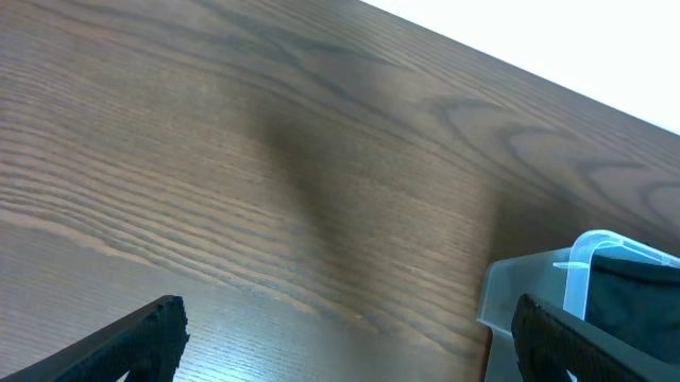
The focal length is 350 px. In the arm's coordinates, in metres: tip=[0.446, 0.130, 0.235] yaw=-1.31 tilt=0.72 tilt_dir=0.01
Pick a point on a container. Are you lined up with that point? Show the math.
Container: pixel (548, 274)
Spot straight below the gripper: (286, 287)
Gap right in the picture ≈ 0.194 m
Gap up in the picture ≈ 0.012 m
Picture right, in the arm's axes = (cos(yaw), sin(yaw)) = (cos(-1.31), sin(-1.31)) = (0.258, -0.966)
Picture up, in the arm's axes = (-sin(yaw), cos(yaw)) = (0.966, 0.258)
Move = gap right * picture right + gap up * picture up = 0.194 * (0.258, -0.966) + 0.012 * (0.966, 0.258) = (0.062, -0.184) m
Target = tip + move = (0.446, 0.130) + (0.062, -0.184) = (0.508, -0.054) m
Distance to move = sqrt(0.062^2 + (-0.184)^2) = 0.194 m
Lined up (within 0.02 m)? 0.194 >= 0.02, so no
